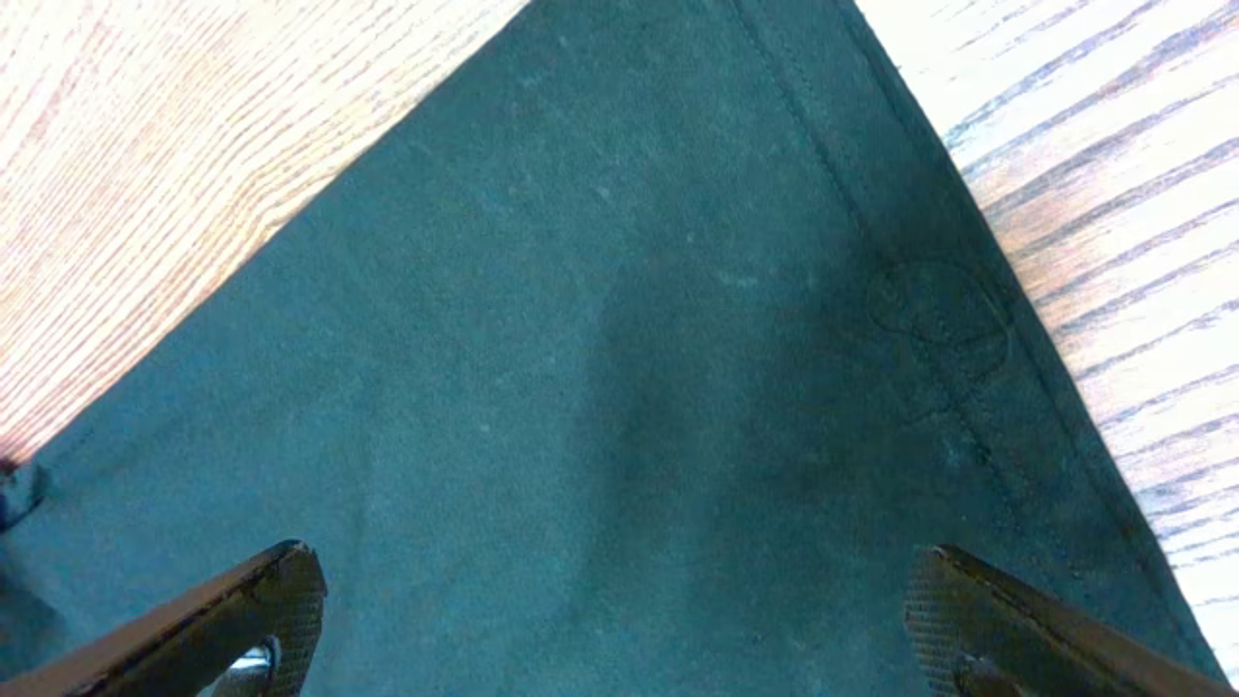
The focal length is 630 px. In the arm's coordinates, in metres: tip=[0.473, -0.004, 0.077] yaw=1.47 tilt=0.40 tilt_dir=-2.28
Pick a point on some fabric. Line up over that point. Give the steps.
Fabric: at (622, 370)
Going straight down, the gripper lands at: (714, 415)
Error right in the picture ≈ -0.027 m
Error up in the picture ≈ 0.010 m
Picture right, in the arm's axes = (cos(yaw), sin(yaw)) = (cos(1.47), sin(1.47)) = (0.101, 0.995)
Picture up, in the arm's axes = (-sin(yaw), cos(yaw)) = (-0.995, 0.101)
Move = error right * picture right + error up * picture up = -0.027 * (0.101, 0.995) + 0.010 * (-0.995, 0.101) = (-0.013, -0.026) m
Goal = tip + move = (0.473, -0.004) + (-0.013, -0.026) = (0.460, -0.030) m
Length of the move = sqrt((-0.013)^2 + (-0.026)^2) = 0.029 m
Lined up before moving (within 0.02 m)? 0.029 >= 0.02, so no
